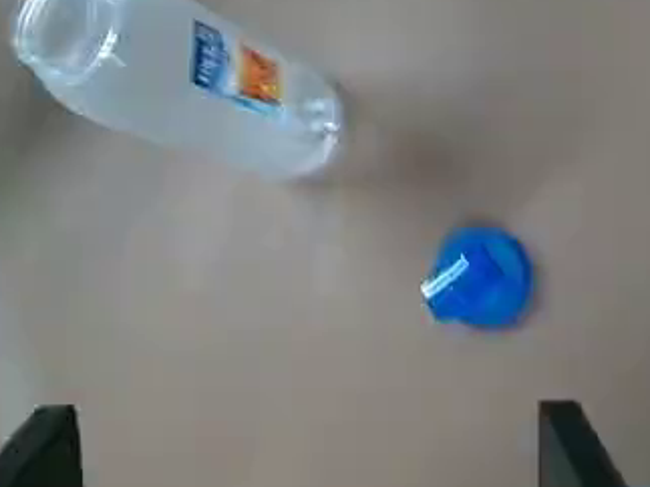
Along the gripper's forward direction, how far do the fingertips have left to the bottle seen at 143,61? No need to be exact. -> That'd be 28 cm.
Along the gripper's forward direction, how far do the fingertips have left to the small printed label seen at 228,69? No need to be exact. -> That'd be 33 cm.
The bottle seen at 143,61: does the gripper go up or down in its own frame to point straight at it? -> You'd move up.
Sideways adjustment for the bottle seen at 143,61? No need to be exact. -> Best guess: 11 cm to the left.
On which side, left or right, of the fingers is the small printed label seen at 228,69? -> left
